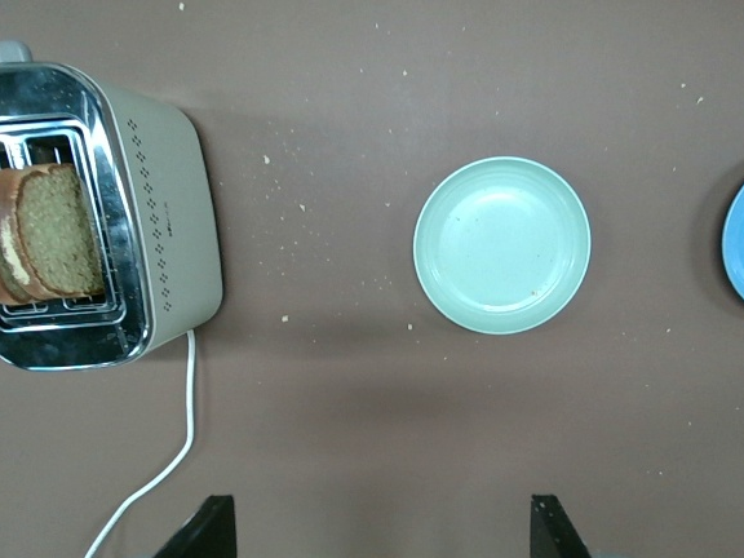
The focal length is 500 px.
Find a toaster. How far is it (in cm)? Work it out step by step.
Position in the image: (132, 145)
Opposite edges: (110, 85), (110, 366)
Apparent span = 366 - 85 = 281 px
Real span ~ 23.5 cm
Distance = focal length * real span / apparent span = 500 * 23.5 / 281 = 41.8 cm
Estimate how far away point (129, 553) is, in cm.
68.5
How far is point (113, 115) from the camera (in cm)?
39.9
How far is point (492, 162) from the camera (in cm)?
54.4
